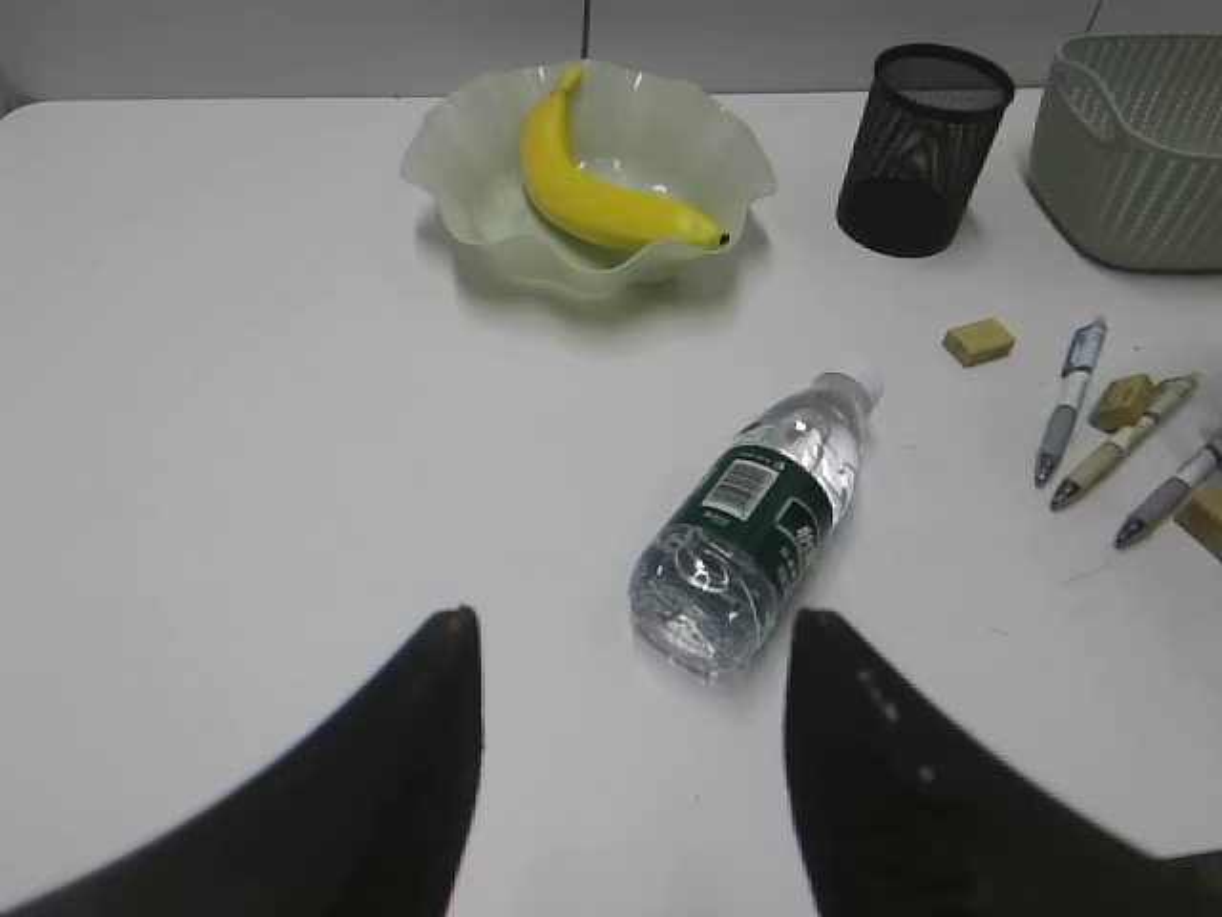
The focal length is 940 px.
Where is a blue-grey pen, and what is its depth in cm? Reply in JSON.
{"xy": [1083, 352], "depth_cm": 52.8}
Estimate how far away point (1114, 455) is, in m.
0.470
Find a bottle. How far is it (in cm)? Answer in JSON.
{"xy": [715, 581], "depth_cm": 35.6}
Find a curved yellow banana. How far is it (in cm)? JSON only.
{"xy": [604, 214], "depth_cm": 53.2}
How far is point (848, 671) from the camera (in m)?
0.098
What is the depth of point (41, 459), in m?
0.435
